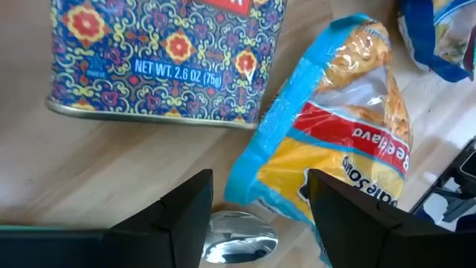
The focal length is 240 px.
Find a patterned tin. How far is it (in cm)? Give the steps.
Pixel: (161, 59)
Opposite edges: (53, 53), (270, 64)
Size in pixels = sqrt((270 - 53)**2 + (64 - 53)**2) = 217 px
Actual size ~ 6.0 cm
Depth = focal length * actual size / size in pixels = 240 * 6.0 / 217 = 6.6 cm
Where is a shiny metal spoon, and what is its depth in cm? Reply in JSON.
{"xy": [242, 237], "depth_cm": 14.2}
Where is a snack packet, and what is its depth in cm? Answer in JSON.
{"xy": [361, 123], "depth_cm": 11.6}
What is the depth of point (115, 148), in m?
0.11
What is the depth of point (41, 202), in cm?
10.3
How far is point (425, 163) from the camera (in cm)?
29.0
